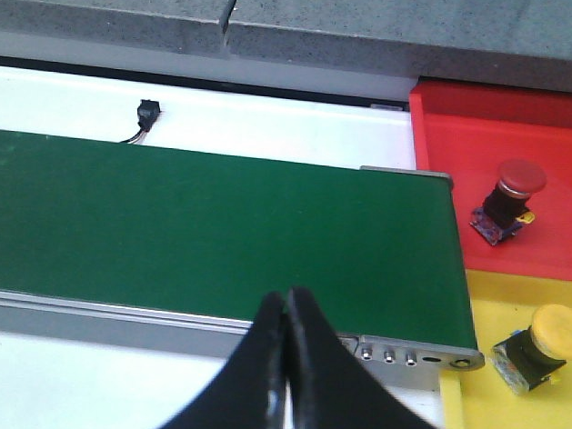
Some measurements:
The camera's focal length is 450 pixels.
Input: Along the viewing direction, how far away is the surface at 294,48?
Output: ~482 mm.
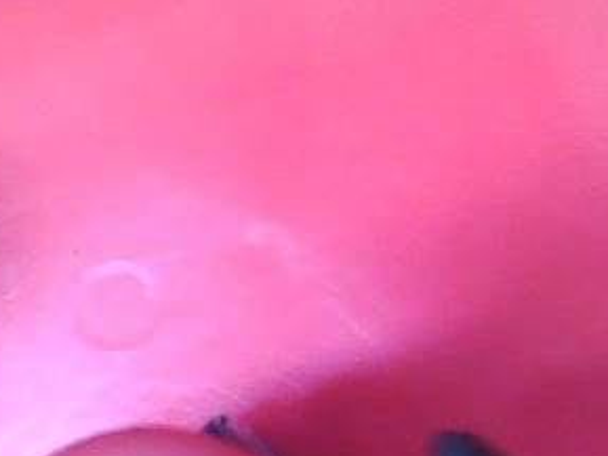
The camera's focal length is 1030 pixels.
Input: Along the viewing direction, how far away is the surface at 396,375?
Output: ~169 mm.
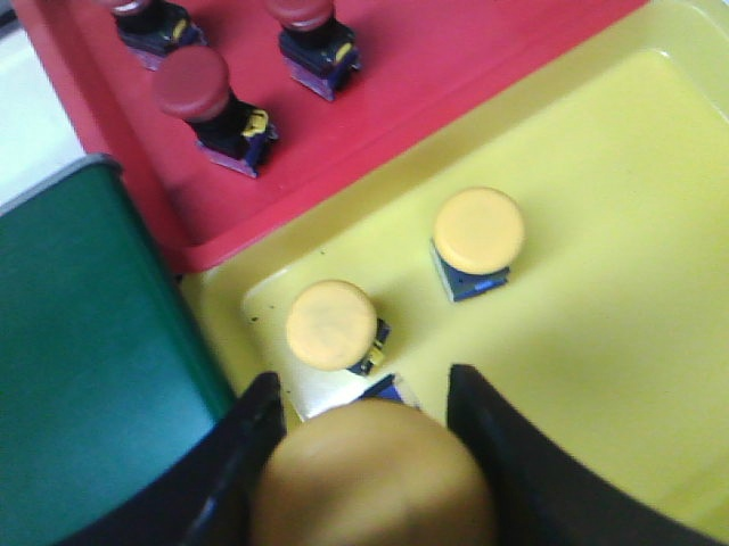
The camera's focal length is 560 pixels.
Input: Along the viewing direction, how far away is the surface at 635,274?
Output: ~292 mm.
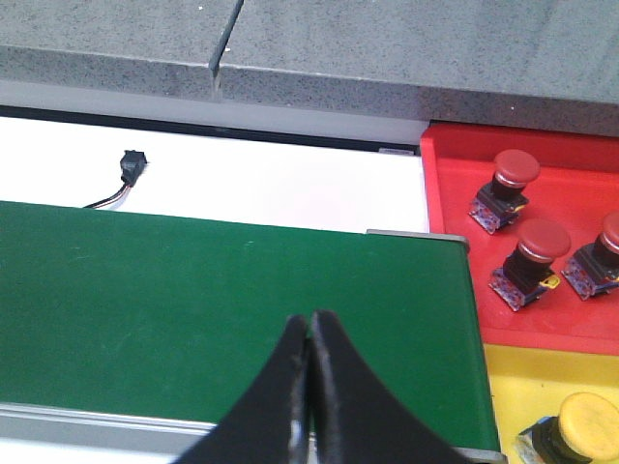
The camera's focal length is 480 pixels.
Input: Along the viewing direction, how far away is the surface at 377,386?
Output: ~82 mm.
